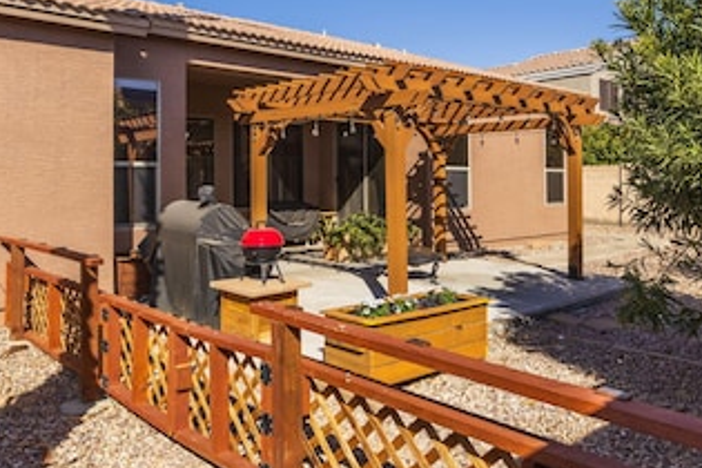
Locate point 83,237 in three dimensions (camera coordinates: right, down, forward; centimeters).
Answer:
(-315, 0, 748)

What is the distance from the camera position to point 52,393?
16.9 ft

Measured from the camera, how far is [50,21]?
6892mm

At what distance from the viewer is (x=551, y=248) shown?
45.6ft

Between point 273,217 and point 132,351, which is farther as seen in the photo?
point 273,217

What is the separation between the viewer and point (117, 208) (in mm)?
8158

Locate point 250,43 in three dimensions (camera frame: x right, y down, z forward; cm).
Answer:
(-147, -280, 899)

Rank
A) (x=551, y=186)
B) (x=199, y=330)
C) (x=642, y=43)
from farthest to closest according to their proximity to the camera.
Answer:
(x=551, y=186) → (x=642, y=43) → (x=199, y=330)

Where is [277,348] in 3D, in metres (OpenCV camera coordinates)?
(-0.34, 0.51, 3.00)

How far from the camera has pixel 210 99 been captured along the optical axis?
463 inches

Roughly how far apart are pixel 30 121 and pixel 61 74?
652mm

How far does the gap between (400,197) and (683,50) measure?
3549 millimetres

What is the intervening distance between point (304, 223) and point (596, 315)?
529 centimetres

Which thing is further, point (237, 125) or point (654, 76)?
point (237, 125)

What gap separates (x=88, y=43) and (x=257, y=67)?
273 centimetres

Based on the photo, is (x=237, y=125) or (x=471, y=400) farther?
(x=237, y=125)

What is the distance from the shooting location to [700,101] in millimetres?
4042

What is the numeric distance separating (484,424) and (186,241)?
5139 millimetres

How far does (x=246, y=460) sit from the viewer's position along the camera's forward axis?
369 cm

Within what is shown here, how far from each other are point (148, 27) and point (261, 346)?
5897mm

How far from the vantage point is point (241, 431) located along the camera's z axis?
3735 millimetres

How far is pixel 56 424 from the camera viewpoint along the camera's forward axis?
455 cm

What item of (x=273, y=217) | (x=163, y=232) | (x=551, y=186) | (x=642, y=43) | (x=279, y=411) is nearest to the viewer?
(x=279, y=411)
